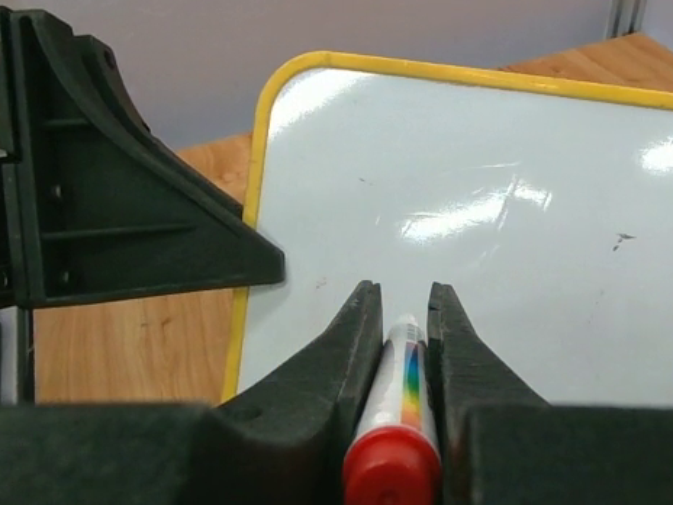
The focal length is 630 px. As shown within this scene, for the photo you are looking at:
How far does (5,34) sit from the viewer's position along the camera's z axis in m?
0.21

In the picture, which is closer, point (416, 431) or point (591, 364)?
point (416, 431)

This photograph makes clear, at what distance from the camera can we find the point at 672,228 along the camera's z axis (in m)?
0.19

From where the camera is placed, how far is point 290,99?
224 millimetres

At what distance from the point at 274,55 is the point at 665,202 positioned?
20.91 inches

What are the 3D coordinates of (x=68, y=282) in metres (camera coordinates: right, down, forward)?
(-0.089, 0.010, 0.229)

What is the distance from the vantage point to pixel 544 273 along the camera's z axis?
0.672 ft

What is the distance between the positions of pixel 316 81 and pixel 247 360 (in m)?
0.11

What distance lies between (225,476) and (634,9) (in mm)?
860

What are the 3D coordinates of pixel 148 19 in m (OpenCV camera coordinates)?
(-0.171, -0.216, 0.597)

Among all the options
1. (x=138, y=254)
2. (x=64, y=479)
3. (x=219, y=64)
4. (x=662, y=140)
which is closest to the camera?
(x=64, y=479)

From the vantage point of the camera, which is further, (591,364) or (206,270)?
(206,270)

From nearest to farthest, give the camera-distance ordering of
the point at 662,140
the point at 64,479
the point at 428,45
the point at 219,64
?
the point at 64,479, the point at 662,140, the point at 219,64, the point at 428,45

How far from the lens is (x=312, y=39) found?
657mm

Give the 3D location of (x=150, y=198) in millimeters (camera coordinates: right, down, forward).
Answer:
(-64, -19, 229)

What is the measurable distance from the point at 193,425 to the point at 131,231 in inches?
7.71

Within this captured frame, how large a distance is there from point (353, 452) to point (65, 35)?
0.21 meters

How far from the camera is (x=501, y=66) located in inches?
29.61

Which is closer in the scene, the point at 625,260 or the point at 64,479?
the point at 64,479

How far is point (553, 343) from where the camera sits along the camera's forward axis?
207 mm

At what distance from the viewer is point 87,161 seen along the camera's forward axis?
8.94 inches

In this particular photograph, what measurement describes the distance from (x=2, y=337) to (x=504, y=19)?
594 millimetres

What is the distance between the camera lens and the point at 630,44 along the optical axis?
71.2 centimetres
